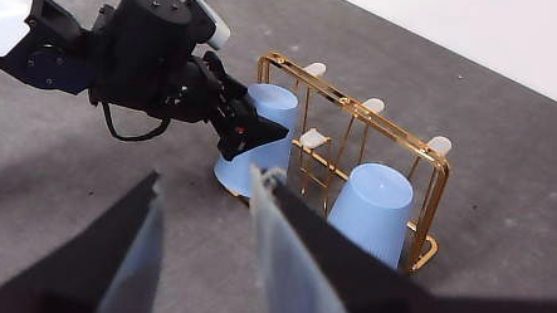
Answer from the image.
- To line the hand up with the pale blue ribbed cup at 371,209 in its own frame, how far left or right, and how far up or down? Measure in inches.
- Right: 5.2 inches; down: 8.3 inches.
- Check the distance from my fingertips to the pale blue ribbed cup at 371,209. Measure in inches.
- Approximately 15.5 inches.
